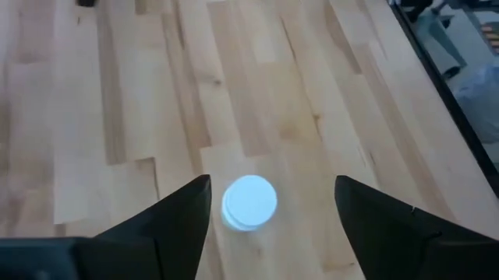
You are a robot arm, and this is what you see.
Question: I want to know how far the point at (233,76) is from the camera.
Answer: 29.3 cm.

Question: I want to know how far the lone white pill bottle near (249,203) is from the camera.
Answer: 17.6 cm.

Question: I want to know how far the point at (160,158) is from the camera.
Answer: 24.7 cm.

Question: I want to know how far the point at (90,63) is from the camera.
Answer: 27.2 cm.

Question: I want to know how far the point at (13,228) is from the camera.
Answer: 20.8 cm.

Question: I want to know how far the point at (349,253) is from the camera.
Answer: 24.1 cm.

